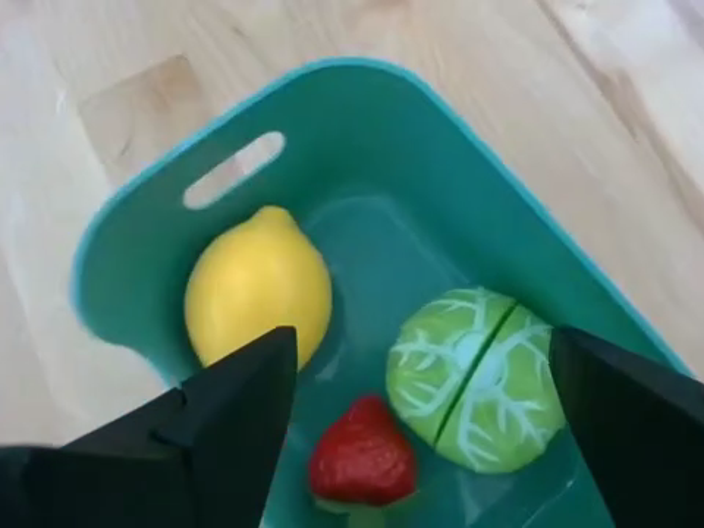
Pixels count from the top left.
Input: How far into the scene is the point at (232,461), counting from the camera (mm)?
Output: 74 mm
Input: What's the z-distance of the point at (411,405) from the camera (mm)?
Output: 126 mm
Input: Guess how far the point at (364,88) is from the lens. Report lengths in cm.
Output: 13.0 cm
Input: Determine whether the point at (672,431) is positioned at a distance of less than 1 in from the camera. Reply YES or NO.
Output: NO
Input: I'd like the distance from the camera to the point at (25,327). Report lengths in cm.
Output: 18.2 cm
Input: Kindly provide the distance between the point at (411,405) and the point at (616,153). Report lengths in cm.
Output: 12.9 cm
